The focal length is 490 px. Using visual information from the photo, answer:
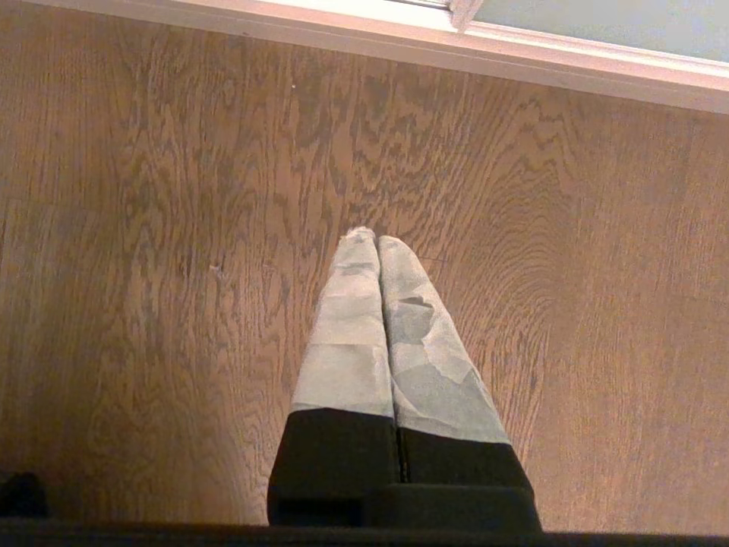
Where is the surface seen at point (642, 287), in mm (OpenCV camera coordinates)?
(327, 17, 602)

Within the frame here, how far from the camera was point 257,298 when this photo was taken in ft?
1.807

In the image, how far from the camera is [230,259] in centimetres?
54.6

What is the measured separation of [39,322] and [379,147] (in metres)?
0.435

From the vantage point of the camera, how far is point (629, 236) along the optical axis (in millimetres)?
597

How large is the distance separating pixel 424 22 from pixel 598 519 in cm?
60.4

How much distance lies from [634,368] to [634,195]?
0.206 meters

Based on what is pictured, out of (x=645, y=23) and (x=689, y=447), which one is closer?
(x=645, y=23)

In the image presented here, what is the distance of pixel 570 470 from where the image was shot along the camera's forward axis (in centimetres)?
60.2

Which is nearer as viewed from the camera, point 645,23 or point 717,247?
point 645,23

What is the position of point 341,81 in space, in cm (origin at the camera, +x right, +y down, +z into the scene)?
(-2.8, -21.7, 55.2)

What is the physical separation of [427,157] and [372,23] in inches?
6.06

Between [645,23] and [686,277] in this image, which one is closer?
[645,23]

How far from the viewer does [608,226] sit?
593mm

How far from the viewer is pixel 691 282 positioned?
1.998ft

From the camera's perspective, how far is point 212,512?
54.8cm

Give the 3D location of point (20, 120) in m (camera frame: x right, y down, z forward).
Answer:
(-0.386, -0.172, 0.517)

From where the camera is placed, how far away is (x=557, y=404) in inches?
23.48

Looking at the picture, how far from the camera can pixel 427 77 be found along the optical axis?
0.561m

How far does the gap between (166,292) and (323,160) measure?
0.232 meters

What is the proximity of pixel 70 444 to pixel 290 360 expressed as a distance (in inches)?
10.72
